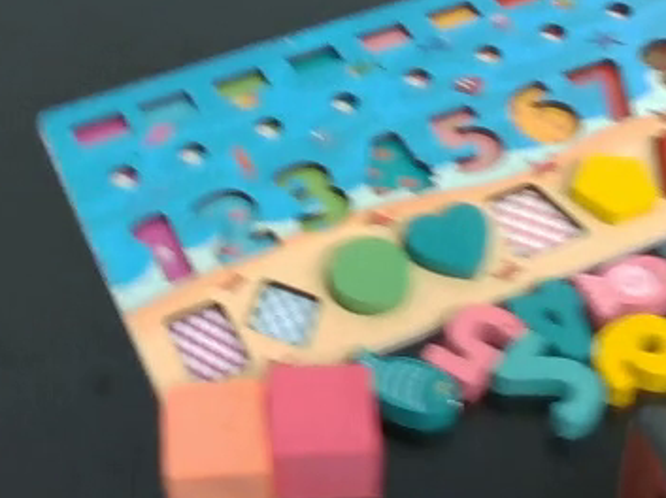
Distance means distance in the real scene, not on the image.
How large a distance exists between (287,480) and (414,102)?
0.676ft

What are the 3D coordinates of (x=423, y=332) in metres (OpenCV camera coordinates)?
(0.034, 0.032, 0.437)

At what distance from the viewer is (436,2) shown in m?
0.568

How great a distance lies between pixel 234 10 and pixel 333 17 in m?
0.049

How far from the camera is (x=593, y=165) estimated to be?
0.492 meters

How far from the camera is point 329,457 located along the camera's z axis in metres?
0.374

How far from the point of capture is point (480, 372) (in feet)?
1.391

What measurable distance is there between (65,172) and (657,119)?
0.858ft

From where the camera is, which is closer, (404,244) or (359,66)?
(404,244)

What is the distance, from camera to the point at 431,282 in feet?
1.484

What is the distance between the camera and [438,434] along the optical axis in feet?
1.352

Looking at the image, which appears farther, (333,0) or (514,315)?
(333,0)

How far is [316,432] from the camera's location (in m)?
0.376

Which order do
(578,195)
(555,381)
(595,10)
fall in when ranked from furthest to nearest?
(595,10)
(578,195)
(555,381)

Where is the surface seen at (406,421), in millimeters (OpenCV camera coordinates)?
(26, 61, 413)

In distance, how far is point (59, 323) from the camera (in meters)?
0.438

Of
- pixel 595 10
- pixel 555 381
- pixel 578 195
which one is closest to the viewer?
pixel 555 381

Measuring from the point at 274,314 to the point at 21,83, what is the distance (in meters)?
0.180

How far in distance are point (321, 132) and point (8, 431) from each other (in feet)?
0.615

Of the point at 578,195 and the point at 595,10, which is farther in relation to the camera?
the point at 595,10

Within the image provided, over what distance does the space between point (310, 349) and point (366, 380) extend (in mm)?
45

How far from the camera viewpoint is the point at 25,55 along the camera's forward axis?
1.766 ft

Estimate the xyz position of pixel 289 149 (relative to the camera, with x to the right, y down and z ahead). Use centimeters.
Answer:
(-1.9, -4.3, 49.7)
